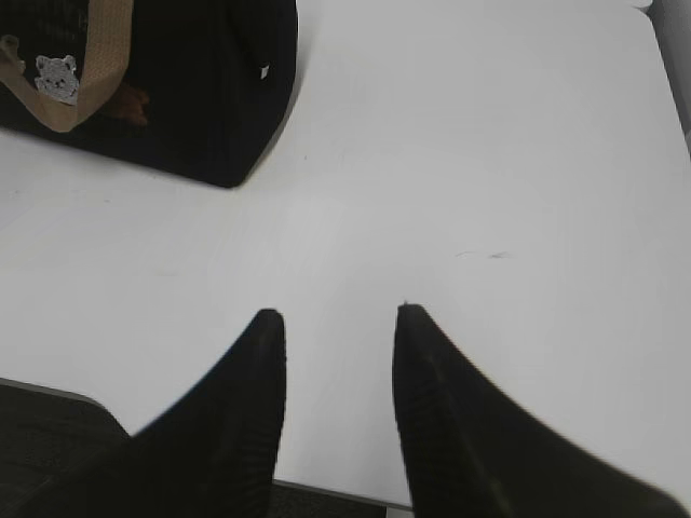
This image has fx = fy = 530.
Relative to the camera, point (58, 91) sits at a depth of 36.0 cm.
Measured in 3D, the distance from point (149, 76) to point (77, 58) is 4.6 cm.
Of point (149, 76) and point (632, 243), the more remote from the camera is point (632, 243).
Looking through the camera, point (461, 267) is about 39.0 cm away.
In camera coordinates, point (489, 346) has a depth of 35.6 cm.
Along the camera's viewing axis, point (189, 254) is 37.6 cm out.
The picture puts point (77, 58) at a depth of 34.0 cm.
